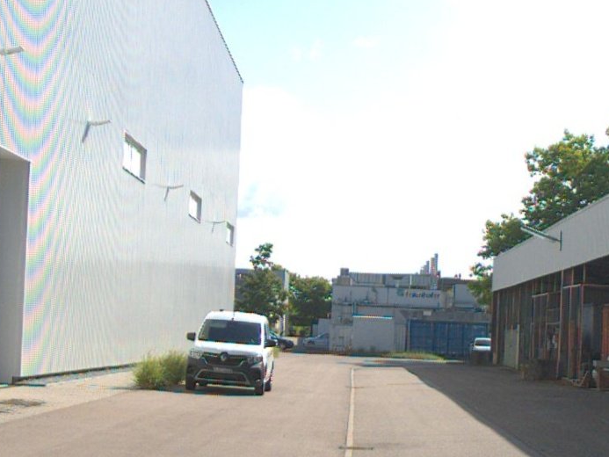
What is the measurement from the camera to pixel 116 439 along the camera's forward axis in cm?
1807

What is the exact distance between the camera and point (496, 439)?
2092cm

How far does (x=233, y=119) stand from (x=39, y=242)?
1733 inches

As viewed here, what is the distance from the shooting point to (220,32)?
65.7 metres

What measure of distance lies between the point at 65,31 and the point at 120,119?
7.80 m

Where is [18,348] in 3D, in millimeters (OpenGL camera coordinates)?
(-5893, -2373, -29382)

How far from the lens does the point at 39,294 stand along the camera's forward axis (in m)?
30.6

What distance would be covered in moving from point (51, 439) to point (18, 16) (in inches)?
496

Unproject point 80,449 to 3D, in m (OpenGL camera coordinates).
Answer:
(-2.60, -2.45, -16.47)

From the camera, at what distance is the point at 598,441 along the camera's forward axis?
20.4 m

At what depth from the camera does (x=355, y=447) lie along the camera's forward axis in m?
20.1

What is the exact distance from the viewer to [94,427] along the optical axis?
20020mm

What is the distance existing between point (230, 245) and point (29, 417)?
5631 cm

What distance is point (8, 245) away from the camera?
29.5 m

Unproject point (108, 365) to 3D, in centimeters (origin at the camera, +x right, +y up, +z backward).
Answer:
(-543, -362, -3940)

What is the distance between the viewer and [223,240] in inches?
2832
